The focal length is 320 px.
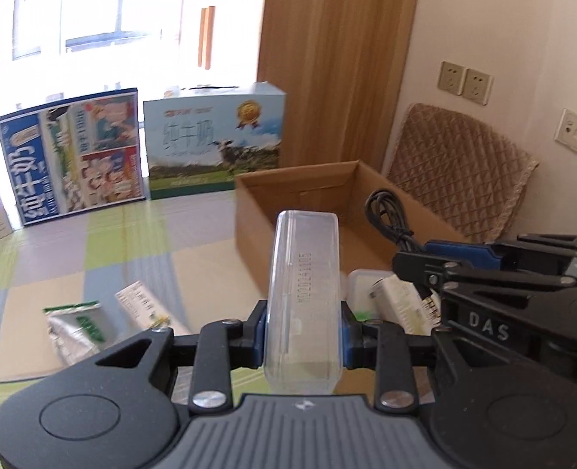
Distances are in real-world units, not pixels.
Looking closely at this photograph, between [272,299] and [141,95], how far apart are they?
526mm

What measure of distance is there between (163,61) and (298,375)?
169.6 centimetres

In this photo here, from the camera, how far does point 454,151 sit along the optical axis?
2.460 feet

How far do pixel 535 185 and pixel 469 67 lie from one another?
0.365m

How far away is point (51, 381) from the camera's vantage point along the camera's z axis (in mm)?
56

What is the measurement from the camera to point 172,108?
0.512m

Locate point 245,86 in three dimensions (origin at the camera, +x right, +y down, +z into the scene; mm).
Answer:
(-91, -301, 602)

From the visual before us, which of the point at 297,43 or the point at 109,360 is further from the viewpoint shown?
the point at 297,43

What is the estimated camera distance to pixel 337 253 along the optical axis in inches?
5.46

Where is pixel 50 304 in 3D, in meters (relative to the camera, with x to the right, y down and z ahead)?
(-0.341, 0.101, 0.357)

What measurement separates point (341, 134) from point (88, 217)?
2.305ft

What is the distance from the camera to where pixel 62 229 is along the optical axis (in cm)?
49.1

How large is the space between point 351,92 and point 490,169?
434mm

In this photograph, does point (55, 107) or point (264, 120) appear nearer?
point (55, 107)

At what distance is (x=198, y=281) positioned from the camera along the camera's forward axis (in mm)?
442

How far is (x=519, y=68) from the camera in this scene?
560mm

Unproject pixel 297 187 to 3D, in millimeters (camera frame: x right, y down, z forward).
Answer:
(13, -71, 484)

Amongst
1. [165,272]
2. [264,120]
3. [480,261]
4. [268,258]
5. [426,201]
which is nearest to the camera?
[480,261]

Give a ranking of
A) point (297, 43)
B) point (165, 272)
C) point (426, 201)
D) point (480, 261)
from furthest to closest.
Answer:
point (426, 201) > point (297, 43) > point (165, 272) > point (480, 261)

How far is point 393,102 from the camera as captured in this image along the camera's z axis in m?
0.931

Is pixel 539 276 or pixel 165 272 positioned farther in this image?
pixel 165 272

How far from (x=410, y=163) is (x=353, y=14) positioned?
1.509 feet

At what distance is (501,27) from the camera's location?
1.825 feet
